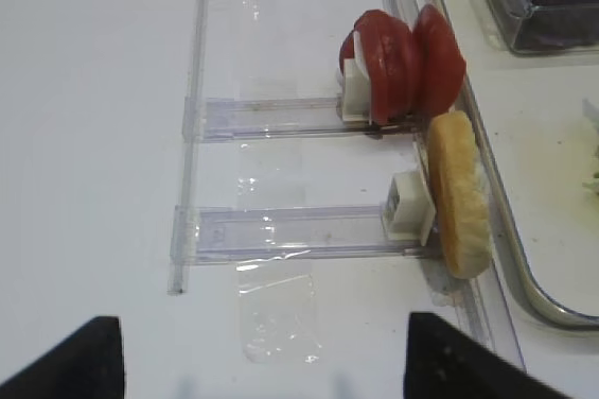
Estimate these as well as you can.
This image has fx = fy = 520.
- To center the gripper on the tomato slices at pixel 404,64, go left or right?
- Right
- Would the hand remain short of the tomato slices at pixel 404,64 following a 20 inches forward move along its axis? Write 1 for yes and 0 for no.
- 0
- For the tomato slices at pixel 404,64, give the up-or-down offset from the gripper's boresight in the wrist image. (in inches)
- Up by 1.9 inches
